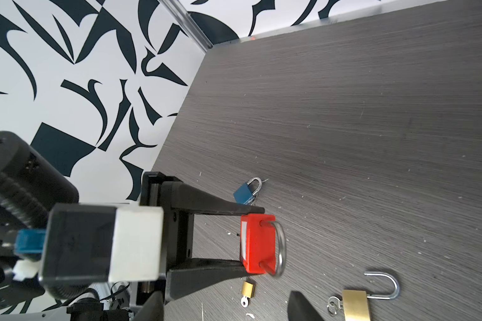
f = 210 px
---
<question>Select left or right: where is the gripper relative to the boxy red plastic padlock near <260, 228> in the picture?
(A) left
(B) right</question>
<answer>A</answer>
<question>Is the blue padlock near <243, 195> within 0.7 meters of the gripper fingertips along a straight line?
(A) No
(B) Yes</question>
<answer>B</answer>
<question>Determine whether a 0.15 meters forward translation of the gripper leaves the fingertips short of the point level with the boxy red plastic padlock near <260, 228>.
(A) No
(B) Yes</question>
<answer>A</answer>
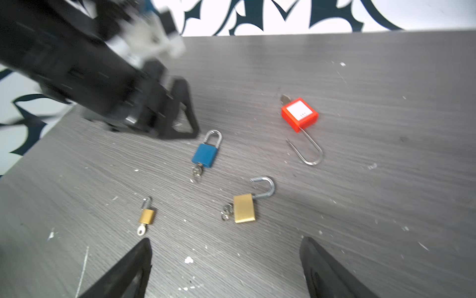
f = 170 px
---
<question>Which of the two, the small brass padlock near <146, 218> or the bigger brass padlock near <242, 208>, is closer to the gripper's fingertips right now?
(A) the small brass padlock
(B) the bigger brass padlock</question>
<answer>B</answer>
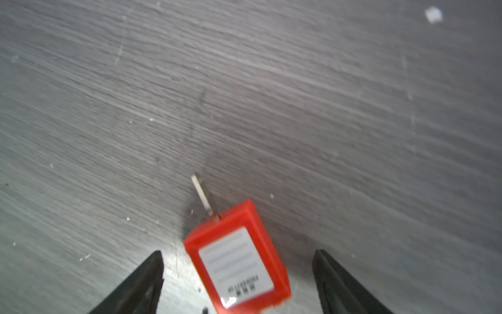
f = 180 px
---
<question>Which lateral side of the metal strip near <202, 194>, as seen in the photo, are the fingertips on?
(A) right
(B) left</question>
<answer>A</answer>
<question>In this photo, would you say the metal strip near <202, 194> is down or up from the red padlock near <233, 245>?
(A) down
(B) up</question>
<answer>B</answer>
